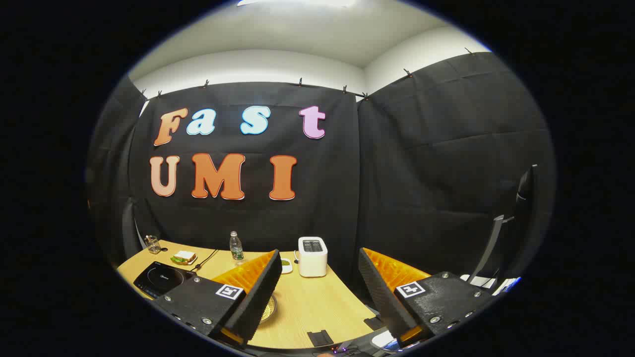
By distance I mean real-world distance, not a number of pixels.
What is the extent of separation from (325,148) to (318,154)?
0.07 metres

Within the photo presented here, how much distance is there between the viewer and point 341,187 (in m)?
1.08

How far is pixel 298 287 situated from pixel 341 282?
0.607ft

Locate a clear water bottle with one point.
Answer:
[236,247]

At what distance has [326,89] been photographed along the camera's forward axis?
1.12 m

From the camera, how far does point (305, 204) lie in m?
1.03

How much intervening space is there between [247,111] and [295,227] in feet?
3.16

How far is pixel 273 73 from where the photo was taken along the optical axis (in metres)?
1.05

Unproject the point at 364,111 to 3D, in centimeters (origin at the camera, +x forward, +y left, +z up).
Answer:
(112.5, -36.8, 64.0)

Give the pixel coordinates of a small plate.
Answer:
(184,257)

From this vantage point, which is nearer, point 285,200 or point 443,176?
point 443,176

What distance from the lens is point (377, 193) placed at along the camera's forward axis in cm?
96.9

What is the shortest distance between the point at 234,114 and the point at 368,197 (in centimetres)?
113.9

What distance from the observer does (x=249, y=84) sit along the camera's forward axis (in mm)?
930

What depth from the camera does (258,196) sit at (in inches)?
37.28

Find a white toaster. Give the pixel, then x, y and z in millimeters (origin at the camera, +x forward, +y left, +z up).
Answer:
(312, 256), at (605, 24, -357)

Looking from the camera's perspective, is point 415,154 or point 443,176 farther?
point 415,154

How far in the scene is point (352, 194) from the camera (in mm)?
1093

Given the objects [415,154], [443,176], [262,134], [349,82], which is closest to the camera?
[443,176]

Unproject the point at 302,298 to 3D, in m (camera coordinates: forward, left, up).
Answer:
(0.451, 0.061, -0.503)
